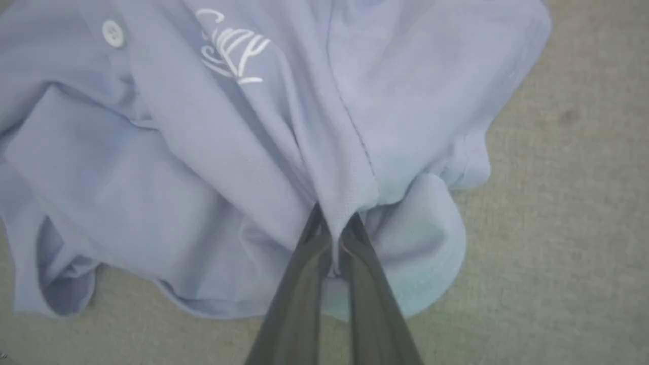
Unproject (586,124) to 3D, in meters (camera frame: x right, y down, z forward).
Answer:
(0.130, -0.028, 0.120)

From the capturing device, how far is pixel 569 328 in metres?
0.103

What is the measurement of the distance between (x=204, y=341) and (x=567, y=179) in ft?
0.640

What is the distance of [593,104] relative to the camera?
12.2 centimetres

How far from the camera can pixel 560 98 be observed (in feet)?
0.410

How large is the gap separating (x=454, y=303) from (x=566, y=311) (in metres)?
0.048

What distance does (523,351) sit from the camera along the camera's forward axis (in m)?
0.103

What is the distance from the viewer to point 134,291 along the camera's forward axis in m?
0.139

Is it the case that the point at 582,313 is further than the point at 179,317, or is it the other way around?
the point at 179,317

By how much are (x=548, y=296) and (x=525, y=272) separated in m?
0.014

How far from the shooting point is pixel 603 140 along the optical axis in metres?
0.118

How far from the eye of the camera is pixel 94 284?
143mm

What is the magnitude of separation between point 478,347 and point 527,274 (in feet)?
0.127

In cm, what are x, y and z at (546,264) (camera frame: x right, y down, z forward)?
(9.9, 3.8, 10.9)

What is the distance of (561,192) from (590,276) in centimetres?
3.9

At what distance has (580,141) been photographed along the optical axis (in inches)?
4.68

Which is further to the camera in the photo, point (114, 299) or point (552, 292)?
point (114, 299)

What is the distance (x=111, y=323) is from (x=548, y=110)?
0.261m

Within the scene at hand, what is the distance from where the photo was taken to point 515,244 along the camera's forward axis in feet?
0.370

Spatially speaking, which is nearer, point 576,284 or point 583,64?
point 576,284

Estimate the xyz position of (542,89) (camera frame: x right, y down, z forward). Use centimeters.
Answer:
(11.3, -4.7, 12.7)
